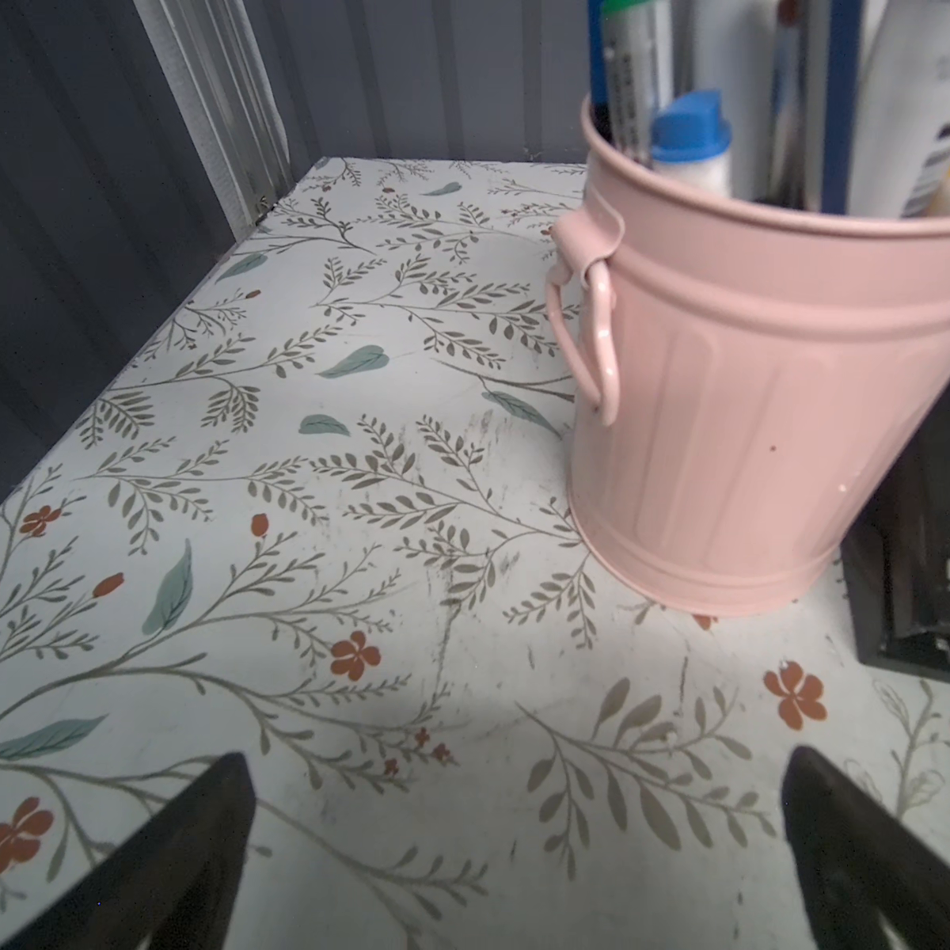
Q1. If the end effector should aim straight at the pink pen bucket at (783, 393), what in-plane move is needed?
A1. 5.1 centimetres right and 5.5 centimetres up

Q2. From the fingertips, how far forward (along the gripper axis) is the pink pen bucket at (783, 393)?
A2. 3.5 centimetres

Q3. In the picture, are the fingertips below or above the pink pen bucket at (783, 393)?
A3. below

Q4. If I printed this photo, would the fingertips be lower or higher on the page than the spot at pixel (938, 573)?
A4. lower

